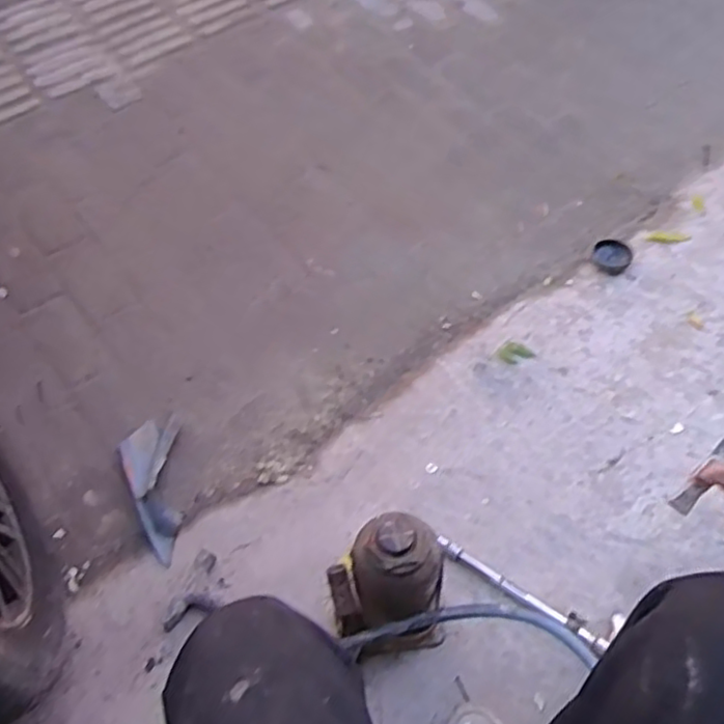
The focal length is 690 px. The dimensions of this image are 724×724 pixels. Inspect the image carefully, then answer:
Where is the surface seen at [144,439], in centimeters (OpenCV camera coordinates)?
(-37.4, 13.3, 116.8)

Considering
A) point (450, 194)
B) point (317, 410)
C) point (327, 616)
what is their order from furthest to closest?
point (450, 194) → point (317, 410) → point (327, 616)

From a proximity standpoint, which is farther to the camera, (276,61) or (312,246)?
(276,61)

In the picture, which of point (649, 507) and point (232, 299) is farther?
point (232, 299)

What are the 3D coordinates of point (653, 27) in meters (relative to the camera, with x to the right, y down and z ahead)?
(0.742, -0.850, 1.793)

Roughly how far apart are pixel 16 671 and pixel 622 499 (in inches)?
33.88

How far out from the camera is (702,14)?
1.836 metres

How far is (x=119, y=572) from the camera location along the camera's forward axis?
41.43 inches

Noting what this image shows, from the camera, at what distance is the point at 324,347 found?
4.189ft

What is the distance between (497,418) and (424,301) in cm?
28.7

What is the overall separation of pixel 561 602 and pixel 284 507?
445 mm

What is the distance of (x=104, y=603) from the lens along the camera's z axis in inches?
40.47

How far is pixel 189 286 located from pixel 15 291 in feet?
1.128

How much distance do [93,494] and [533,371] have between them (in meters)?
0.789

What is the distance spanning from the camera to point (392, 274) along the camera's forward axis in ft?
4.489

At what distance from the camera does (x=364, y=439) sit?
1.179 meters

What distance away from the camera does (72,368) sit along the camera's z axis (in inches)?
48.68

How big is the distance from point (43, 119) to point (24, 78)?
0.466 ft

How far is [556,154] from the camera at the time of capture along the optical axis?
1537mm

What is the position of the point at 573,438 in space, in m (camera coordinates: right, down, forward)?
(0.352, 0.128, 1.150)

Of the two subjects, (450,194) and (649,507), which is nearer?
(649,507)

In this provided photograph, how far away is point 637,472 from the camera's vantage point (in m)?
1.098

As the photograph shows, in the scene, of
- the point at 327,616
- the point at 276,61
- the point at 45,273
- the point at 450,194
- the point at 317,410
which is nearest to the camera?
the point at 327,616
